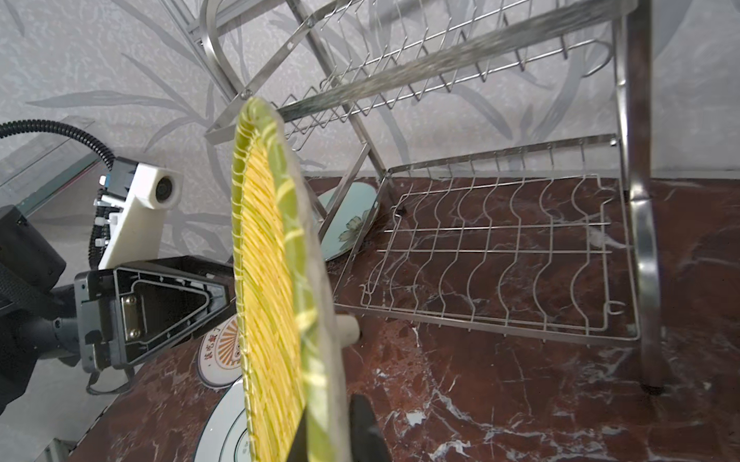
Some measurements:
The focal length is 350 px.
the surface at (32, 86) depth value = 546 mm
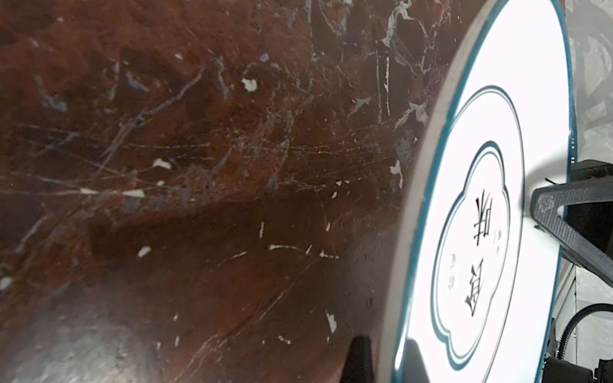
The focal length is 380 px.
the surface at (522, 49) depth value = 129 mm
